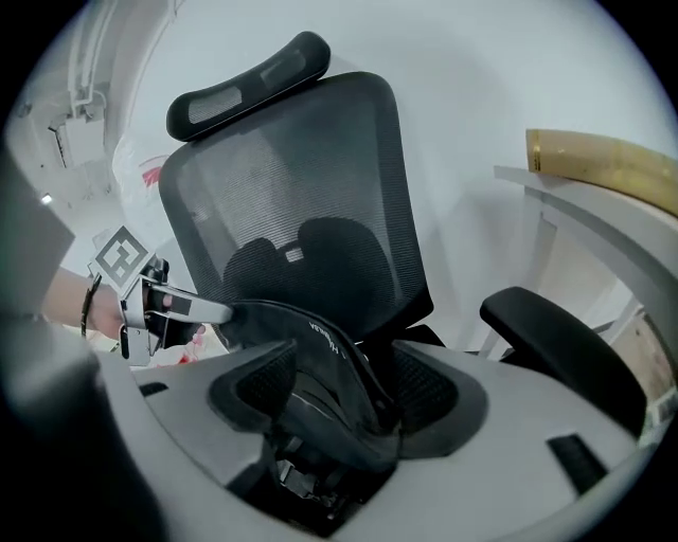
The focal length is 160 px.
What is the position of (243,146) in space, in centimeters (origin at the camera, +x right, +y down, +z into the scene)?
(-19.1, -24.0, 24.3)

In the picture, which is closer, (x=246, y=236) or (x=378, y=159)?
(x=378, y=159)

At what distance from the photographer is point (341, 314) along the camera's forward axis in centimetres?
29.5

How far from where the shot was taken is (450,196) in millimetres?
291

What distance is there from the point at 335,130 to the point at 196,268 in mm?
407

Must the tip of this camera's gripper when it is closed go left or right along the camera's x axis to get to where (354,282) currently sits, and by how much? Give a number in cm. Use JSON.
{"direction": "right", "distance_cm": 3.4}

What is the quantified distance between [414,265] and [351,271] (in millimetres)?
120

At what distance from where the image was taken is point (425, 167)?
0.281 m

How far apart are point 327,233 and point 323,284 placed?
0.090m

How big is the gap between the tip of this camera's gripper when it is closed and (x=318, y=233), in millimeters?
200

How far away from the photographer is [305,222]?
268 mm

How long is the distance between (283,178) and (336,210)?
0.116 m

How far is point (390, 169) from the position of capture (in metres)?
0.244

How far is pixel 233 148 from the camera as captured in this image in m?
0.243

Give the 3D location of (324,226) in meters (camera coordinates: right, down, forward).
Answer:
(-0.025, -0.071, 0.268)

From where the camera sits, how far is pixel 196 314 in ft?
0.511

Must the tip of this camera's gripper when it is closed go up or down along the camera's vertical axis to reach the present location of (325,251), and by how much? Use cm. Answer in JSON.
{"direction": "up", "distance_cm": 8.1}

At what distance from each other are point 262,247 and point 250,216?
0.067 meters

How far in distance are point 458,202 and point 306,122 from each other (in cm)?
35.1

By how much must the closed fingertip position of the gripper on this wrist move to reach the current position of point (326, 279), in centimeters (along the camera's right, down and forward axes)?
(-1.5, -3.1, 17.7)

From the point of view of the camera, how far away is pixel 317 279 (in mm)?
283

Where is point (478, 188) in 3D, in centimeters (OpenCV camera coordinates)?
(29.5, -16.7, 25.5)

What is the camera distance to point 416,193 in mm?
305
